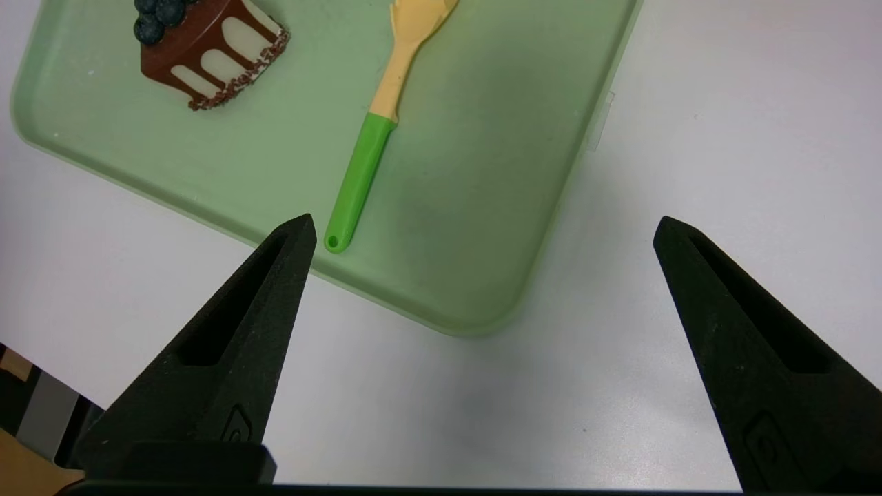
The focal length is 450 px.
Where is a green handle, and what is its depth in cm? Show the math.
Pixel: (377, 126)
Edge pixels: (329, 251), (382, 116)
Span in the image = sqrt((382 - 329)**2 + (251 - 116)**2) = 145 px
Actual span ~ 7.7 cm
Distance = focal length * actual span / span in the image = 450 * 7.7 / 145 = 23.9 cm
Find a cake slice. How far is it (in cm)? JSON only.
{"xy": [212, 42], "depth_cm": 23.7}
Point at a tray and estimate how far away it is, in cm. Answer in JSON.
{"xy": [240, 162], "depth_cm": 27.1}
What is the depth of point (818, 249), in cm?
19.3
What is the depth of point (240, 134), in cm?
27.3
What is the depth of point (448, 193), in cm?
23.6
